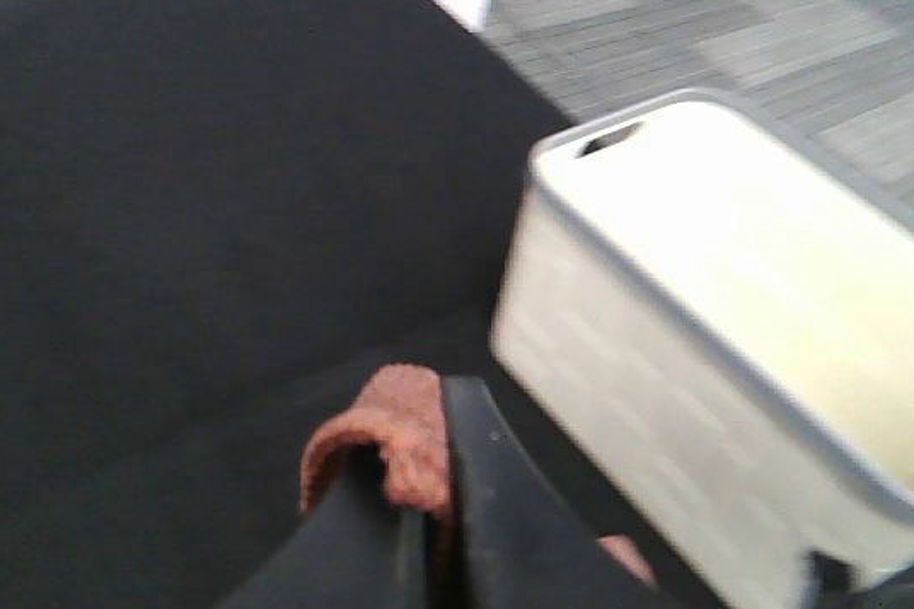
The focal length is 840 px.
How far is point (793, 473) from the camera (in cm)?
52.1
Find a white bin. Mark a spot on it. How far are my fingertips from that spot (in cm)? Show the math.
Where the fingertips would meet: pixel (427, 441), depth ≈ 12.1 cm
White bin: pixel (688, 360), depth ≈ 55.7 cm
Forward = object depth - fingertip depth = 55.7 - 12.1 = 43.6 cm
Right of the fingertips ≈ 17.1 cm
Down from the fingertips ≈ 6.1 cm
Total distance = sqrt(forward^2 + right^2 + down^2) = sqrt(43.6^2 + 17.1^2 + 6.1^2) = 47.2 cm
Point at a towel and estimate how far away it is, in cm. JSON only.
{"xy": [387, 437], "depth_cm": 9.6}
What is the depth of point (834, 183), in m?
0.69
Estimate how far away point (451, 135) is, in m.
0.95
